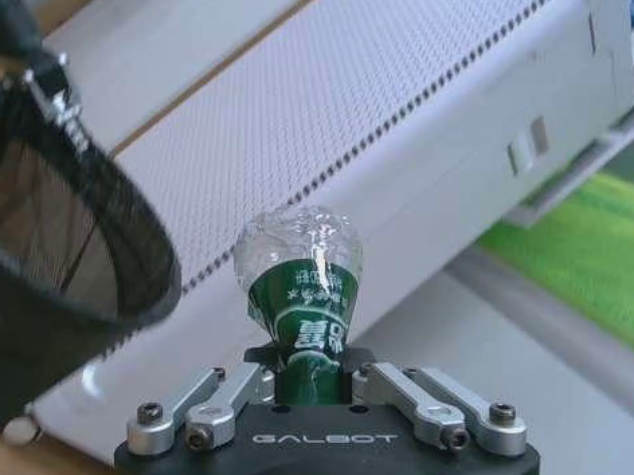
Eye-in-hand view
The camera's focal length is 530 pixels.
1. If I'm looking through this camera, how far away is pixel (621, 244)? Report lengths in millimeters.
987
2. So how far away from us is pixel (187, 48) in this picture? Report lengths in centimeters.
125.1
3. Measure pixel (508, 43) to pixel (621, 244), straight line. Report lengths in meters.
0.477
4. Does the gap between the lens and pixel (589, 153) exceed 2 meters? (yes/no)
no
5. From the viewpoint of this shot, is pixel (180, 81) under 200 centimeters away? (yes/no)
yes
